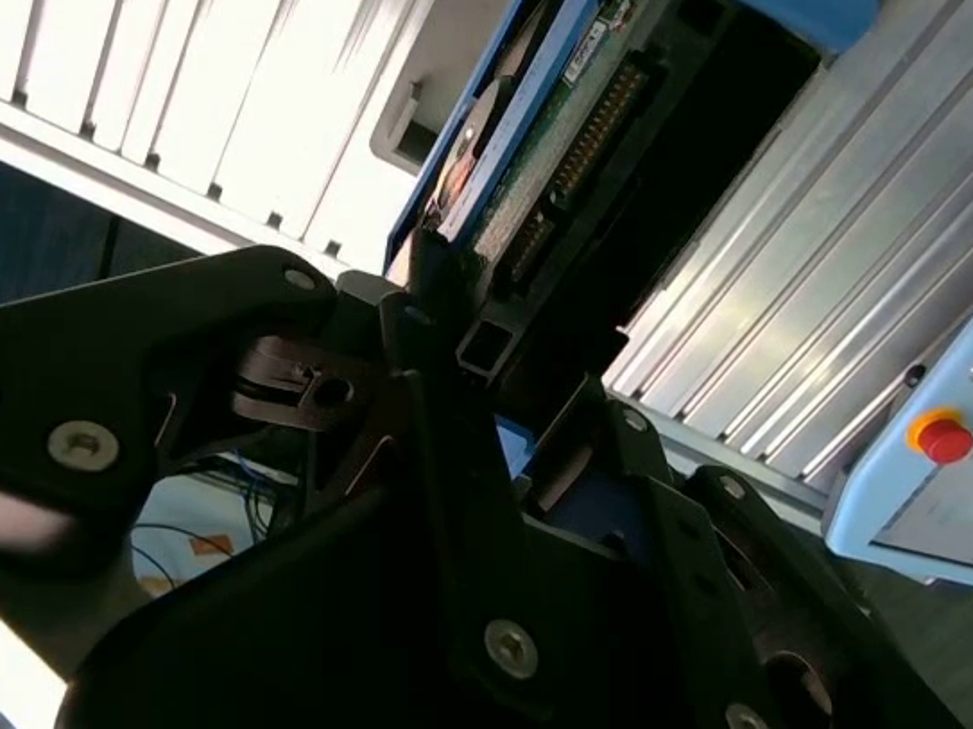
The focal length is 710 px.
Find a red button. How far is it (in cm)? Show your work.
Pixel: (945, 441)
Endpoints: (929, 425), (962, 458)
Span in pixels = √((962 - 929)² + (458 - 425)²) = 47 px
True span ≈ 2.9 cm
Distance from the camera = focal length · true span / span in pixels = 710 · 2.9 / 47 = 43.8 cm
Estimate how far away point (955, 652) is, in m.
1.936
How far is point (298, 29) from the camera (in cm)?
38.8
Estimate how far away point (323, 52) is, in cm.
39.4
